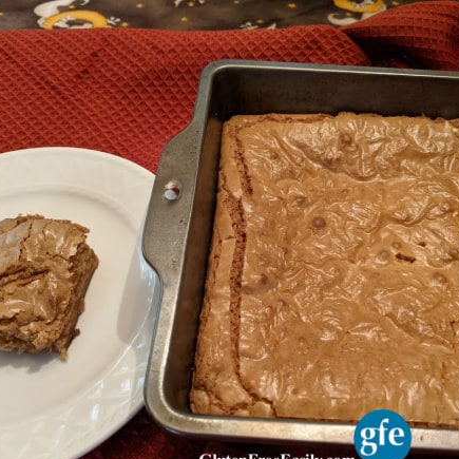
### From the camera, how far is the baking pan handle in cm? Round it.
40 centimetres

